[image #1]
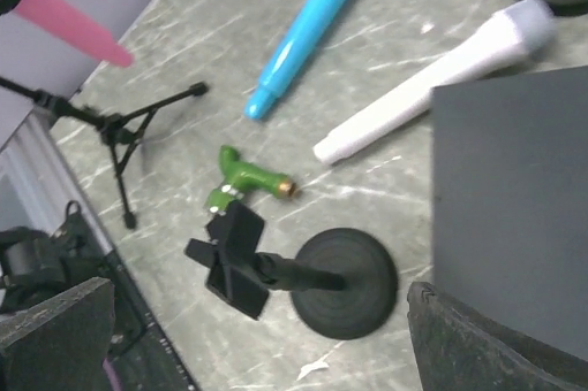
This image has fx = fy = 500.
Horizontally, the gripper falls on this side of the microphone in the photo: left
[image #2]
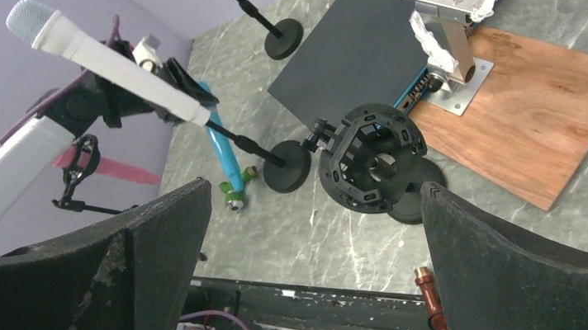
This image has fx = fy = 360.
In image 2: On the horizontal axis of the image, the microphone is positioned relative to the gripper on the left.
